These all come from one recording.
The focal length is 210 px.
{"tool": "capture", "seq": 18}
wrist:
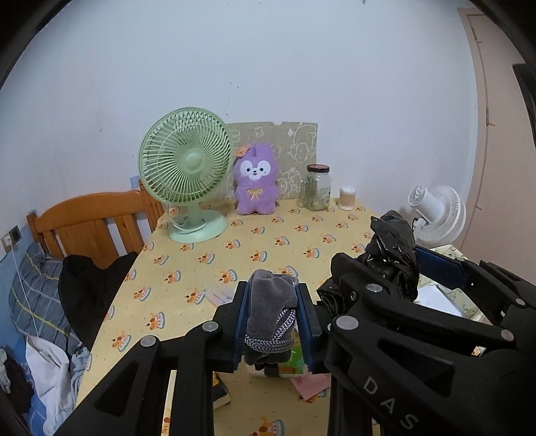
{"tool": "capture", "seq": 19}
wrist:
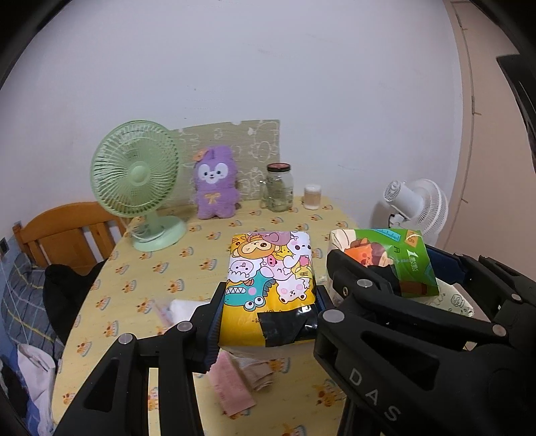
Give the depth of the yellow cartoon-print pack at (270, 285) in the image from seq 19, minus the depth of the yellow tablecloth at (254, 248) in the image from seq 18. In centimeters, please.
-37.1 centimeters

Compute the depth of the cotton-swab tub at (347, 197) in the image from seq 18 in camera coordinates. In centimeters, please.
64.2 centimeters

